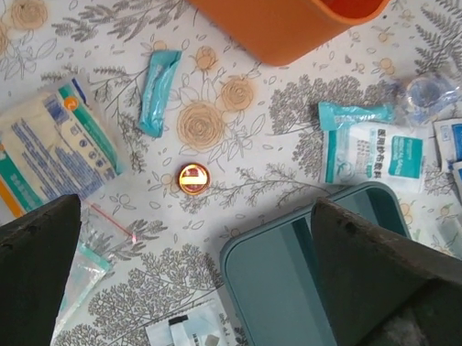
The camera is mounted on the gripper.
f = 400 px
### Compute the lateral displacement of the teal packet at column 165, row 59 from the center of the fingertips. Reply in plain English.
From here, 2.4 centimeters to the left.

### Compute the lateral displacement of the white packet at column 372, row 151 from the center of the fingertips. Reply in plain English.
From here, 15.6 centimeters to the right.

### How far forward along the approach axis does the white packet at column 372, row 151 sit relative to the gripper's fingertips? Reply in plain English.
Approx. 14.3 centimeters.

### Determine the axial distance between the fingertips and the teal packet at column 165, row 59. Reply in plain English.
Roughly 18.0 centimeters.

